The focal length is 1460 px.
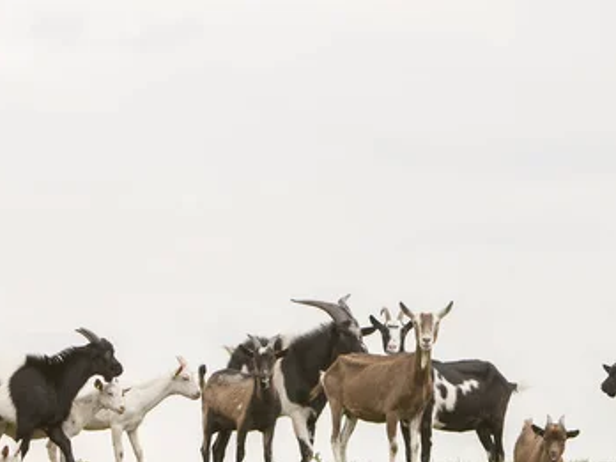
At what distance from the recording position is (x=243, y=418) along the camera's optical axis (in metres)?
21.7

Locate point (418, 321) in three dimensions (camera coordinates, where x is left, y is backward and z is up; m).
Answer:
(-1.51, -19.87, -1.23)

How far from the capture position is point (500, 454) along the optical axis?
23934 mm

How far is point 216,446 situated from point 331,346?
251cm

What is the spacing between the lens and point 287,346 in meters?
23.5

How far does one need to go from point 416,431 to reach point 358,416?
132 cm

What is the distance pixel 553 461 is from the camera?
54.1 feet

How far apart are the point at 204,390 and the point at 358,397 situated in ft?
9.26

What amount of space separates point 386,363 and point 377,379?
276 mm

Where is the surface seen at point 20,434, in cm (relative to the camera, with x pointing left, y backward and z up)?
(415, -2117, -294)

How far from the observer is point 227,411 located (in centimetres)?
2244

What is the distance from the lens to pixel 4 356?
21.5m

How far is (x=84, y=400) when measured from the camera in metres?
22.0

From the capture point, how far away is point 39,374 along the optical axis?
21459mm

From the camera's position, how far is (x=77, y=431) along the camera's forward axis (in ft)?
72.7

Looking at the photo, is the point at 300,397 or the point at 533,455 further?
the point at 300,397

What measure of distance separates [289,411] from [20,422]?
4355 millimetres

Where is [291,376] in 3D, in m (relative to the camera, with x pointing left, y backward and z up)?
(0.27, -23.32, -2.32)

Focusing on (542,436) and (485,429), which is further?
(485,429)

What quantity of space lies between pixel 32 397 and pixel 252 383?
11.0ft
